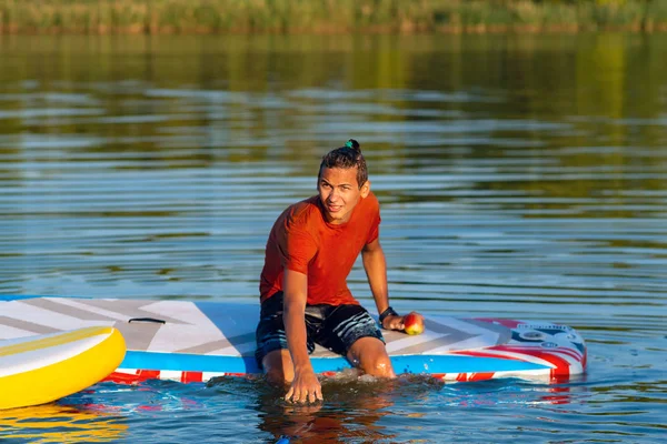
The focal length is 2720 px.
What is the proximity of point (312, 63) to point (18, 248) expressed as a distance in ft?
142

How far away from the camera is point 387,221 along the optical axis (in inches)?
965

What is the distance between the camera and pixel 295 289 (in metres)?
14.0

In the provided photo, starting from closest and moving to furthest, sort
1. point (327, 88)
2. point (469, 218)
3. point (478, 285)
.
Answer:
1. point (478, 285)
2. point (469, 218)
3. point (327, 88)

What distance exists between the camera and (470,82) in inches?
2237

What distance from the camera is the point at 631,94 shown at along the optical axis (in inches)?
1961

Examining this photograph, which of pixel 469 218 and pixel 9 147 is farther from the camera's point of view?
pixel 9 147

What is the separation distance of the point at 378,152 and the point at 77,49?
43.2 meters

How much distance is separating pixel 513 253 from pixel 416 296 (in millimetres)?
2820

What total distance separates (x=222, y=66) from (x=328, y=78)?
6692 millimetres

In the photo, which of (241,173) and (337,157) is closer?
(337,157)

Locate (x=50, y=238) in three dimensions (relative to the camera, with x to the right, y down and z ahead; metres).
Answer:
(-2.47, 0.14, 23.69)

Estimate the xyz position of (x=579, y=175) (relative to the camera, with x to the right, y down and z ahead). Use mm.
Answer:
(2753, -516, 30359)

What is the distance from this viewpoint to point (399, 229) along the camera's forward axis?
23781mm

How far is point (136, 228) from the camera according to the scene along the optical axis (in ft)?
79.8

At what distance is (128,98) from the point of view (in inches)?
2018

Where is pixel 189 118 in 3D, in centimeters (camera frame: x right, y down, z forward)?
(-231, -167, 4366)

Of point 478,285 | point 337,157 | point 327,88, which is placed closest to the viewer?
point 337,157

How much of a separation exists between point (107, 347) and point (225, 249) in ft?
27.9

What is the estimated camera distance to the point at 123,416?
13.6 meters

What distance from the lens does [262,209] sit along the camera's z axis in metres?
26.0

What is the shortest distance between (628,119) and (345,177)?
94.5 ft

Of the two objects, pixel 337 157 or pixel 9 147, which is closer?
pixel 337 157
